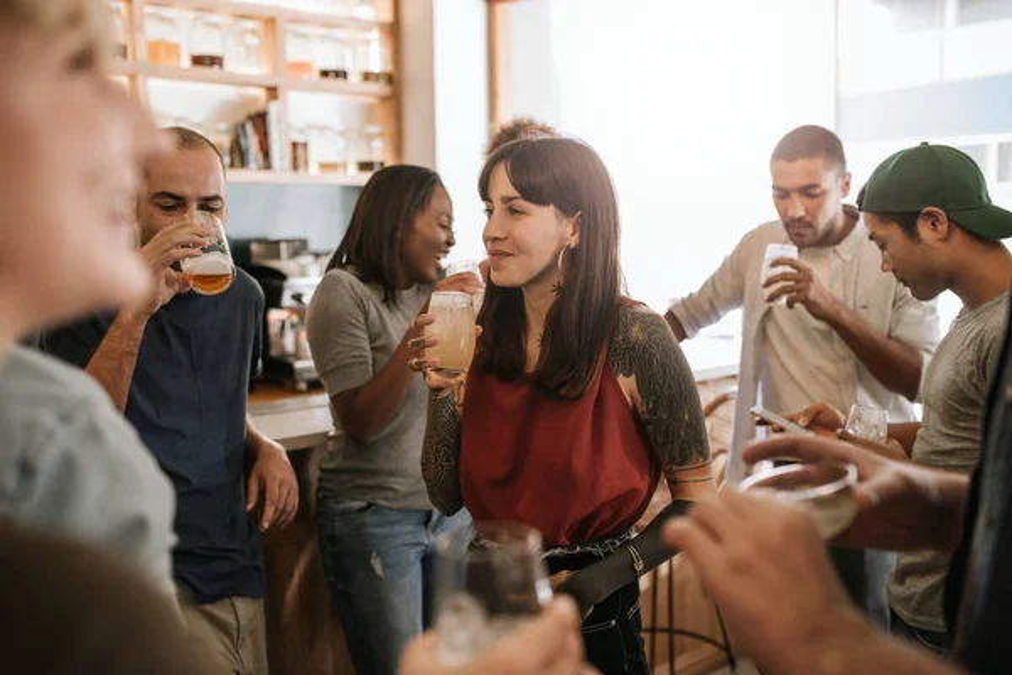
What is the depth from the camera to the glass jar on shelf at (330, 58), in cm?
507.8
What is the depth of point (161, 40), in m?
4.477
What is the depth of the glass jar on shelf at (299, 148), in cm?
489.1
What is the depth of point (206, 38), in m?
4.613
